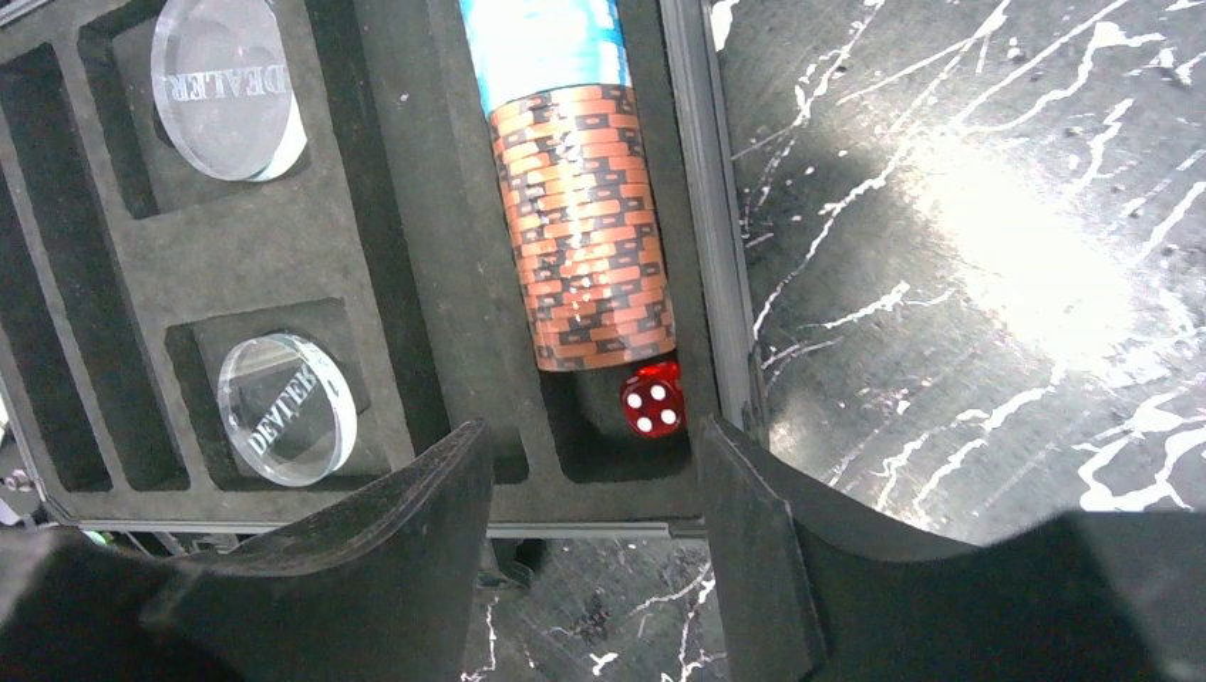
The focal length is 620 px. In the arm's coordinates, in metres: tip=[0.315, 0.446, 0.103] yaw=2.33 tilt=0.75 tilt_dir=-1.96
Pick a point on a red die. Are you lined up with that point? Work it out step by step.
Red die: pixel (650, 394)
Going straight down, the gripper lands at: (635, 392)
Error right in the picture ≈ 0.004 m
Error up in the picture ≈ 0.000 m
Picture right, in the arm's axes = (cos(yaw), sin(yaw)) = (cos(2.33), sin(2.33)) = (-0.688, 0.725)
Picture up, in the arm's axes = (-sin(yaw), cos(yaw)) = (-0.725, -0.688)
Move = error right × picture right + error up × picture up = 0.004 × (-0.688, 0.725) + 0.000 × (-0.725, -0.688) = (-0.003, 0.003) m
New position = tip + move = (0.315, 0.446) + (-0.003, 0.003) = (0.312, 0.449) m
Distance to move = √((-0.003)² + 0.003²) = 0.004 m
Lined up (within 0.02 m)? 0.004 < 0.02, so yes
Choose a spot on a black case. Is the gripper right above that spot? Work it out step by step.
Black case: pixel (169, 262)
Going straight down, the gripper lands at: (635, 392)
Error right in the picture ≈ -0.174 m
Error up in the picture ≈ 0.036 m
Picture right, in the arm's axes = (cos(yaw), sin(yaw)) = (cos(2.33), sin(2.33)) = (-0.688, 0.725)
Picture up, in the arm's axes = (-sin(yaw), cos(yaw)) = (-0.725, -0.688)
Move = error right × picture right + error up × picture up = -0.174 × (-0.688, 0.725) + 0.036 × (-0.725, -0.688) = (0.094, -0.151) m
New position = tip + move = (0.315, 0.446) + (0.094, -0.151) = (0.409, 0.295) m
Distance to move = √(0.094² + (-0.151)²) = 0.178 m
Lined up (within 0.02 m)? 0.178 ≥ 0.02, so no
